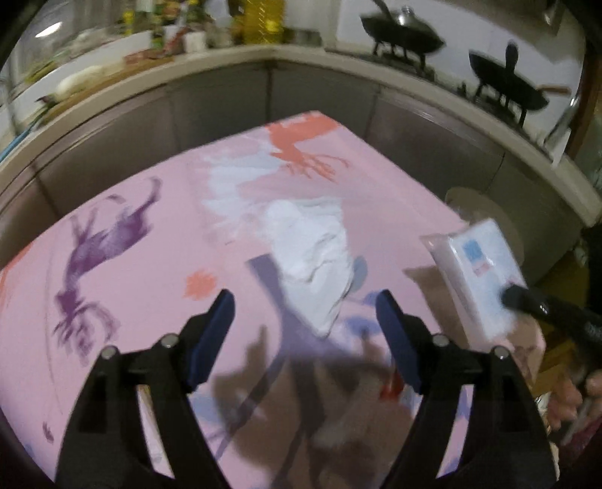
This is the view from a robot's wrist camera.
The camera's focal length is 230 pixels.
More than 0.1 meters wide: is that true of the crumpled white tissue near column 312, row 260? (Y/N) N.
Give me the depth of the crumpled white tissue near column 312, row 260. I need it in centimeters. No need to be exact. 22
